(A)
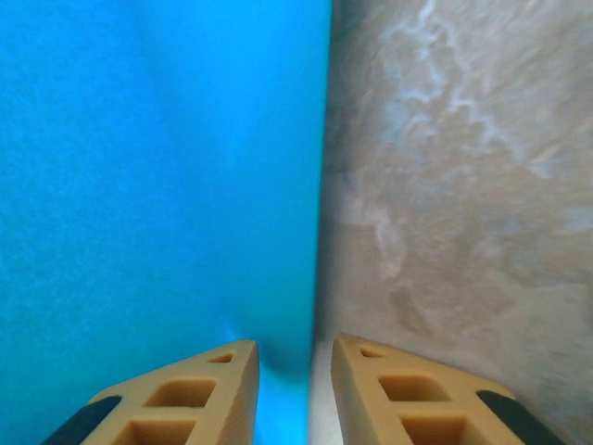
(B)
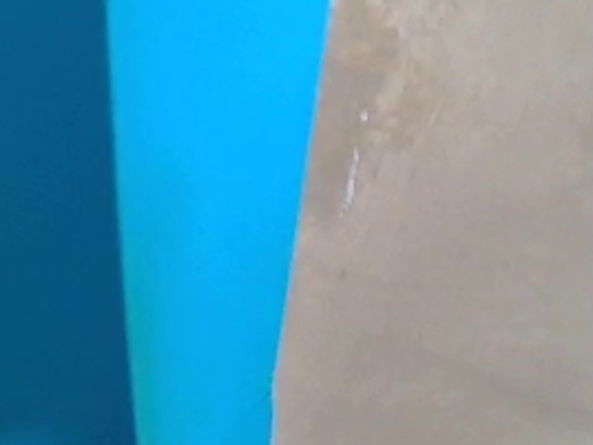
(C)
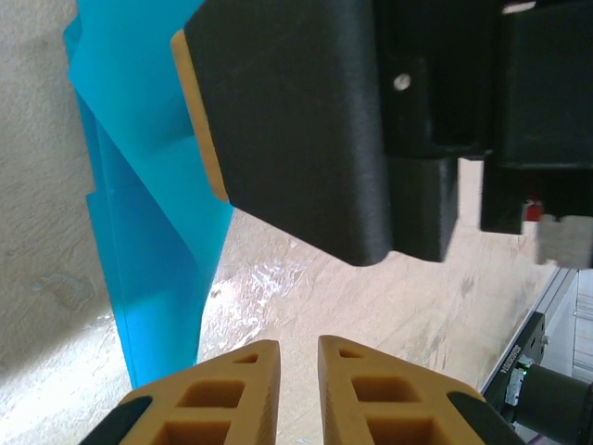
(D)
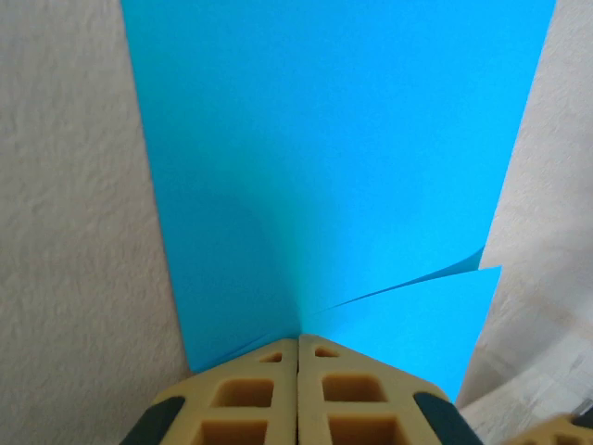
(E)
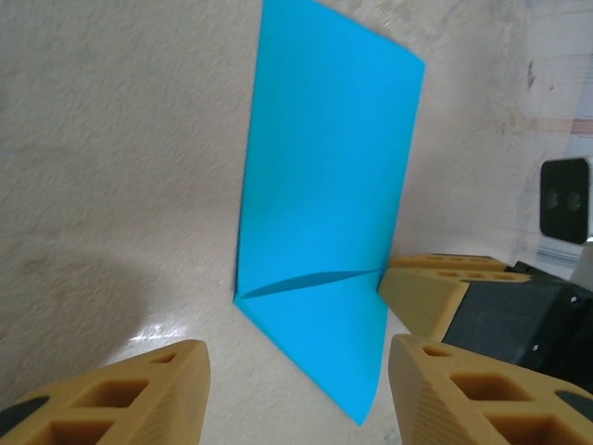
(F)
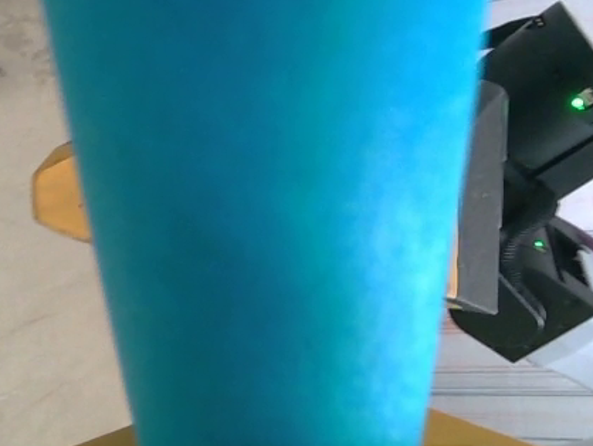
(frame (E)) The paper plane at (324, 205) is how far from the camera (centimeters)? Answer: 14.6 cm.
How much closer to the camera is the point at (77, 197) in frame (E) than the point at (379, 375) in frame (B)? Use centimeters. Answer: 11.3 cm.
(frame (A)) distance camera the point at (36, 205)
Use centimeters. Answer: 7.9 cm.
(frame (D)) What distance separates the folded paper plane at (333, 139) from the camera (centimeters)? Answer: 7.5 cm.
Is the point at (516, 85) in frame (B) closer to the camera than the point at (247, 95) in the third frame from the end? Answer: No.
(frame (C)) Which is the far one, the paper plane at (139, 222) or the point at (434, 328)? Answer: The point at (434, 328).
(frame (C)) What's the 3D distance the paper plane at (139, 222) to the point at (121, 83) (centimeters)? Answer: 4.0 cm.
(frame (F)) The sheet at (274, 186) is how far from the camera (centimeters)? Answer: 4.2 cm.
